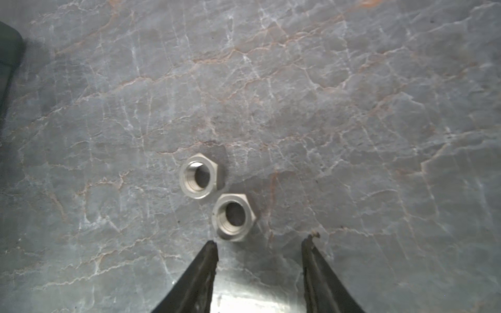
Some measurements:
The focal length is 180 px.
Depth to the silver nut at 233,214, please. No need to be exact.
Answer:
Roughly 11 cm
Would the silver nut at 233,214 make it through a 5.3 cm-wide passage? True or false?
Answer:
True
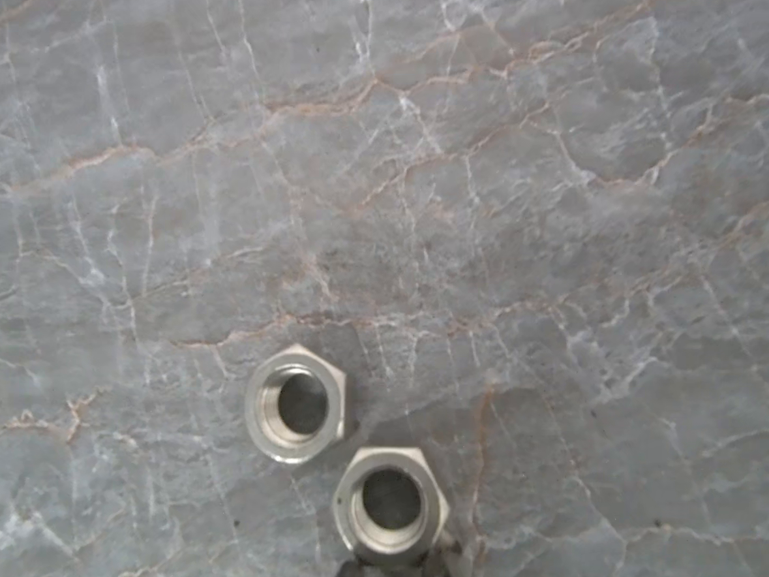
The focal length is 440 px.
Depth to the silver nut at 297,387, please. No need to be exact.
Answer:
Roughly 11 cm
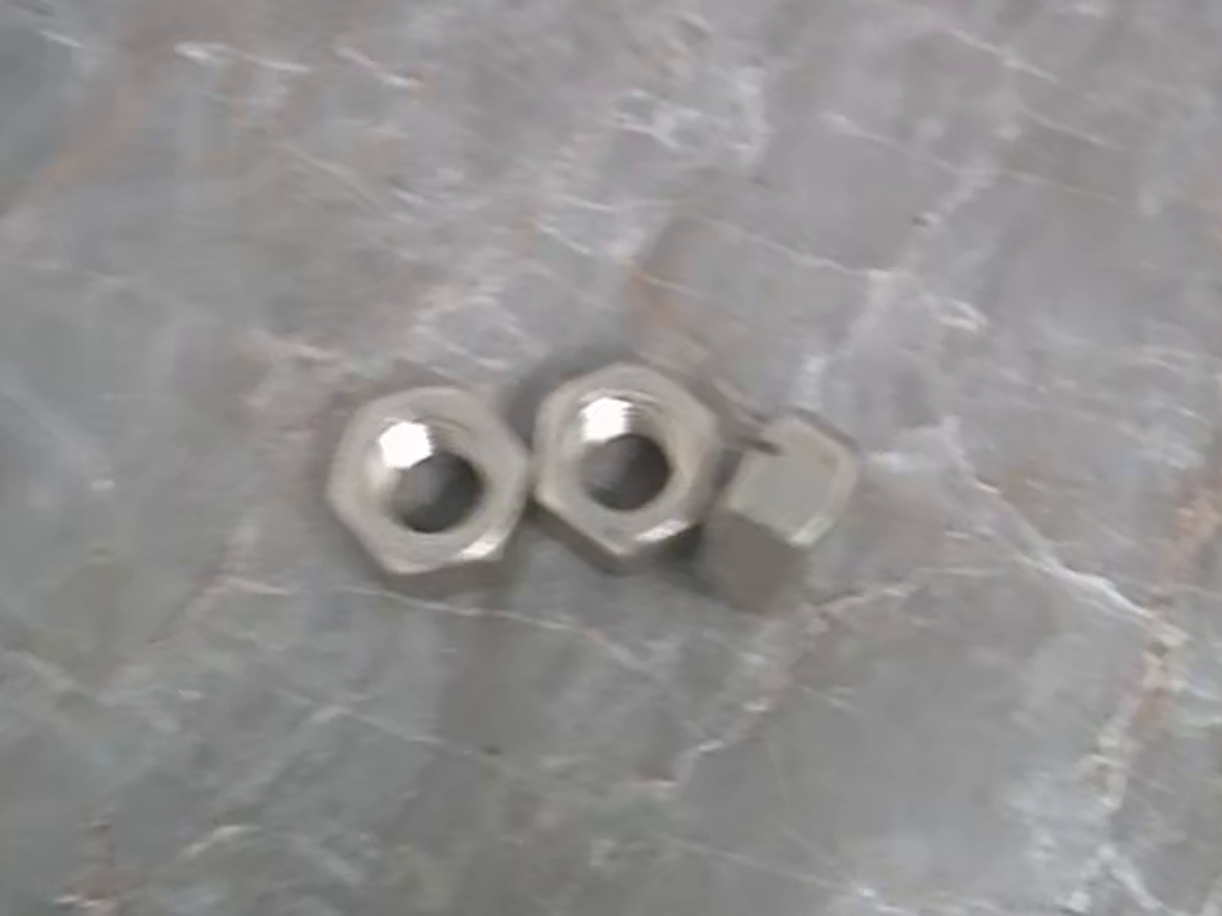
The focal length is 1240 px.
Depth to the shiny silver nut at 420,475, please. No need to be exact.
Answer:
Roughly 17 cm
